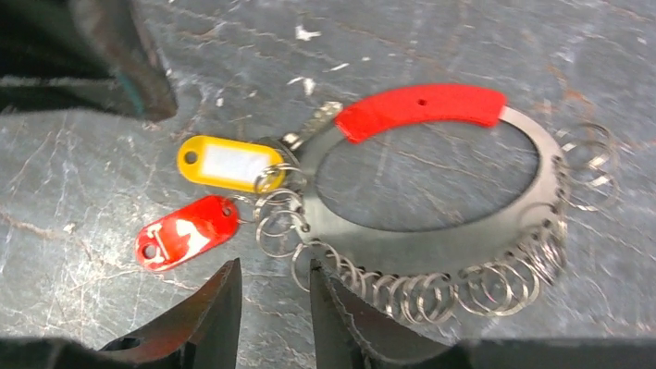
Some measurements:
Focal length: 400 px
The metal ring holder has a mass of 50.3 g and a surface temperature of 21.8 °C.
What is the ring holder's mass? The ring holder's mass is 50.3 g.
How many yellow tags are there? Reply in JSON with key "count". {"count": 1}
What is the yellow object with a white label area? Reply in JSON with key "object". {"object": "key tag"}
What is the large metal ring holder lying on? A grey, marble-patterned surface
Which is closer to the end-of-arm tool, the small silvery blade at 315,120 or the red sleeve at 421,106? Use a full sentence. Measured against the small silvery blade at 315,120 and the red sleeve at 421,106, the gripper tips sit closer to the small silvery blade.
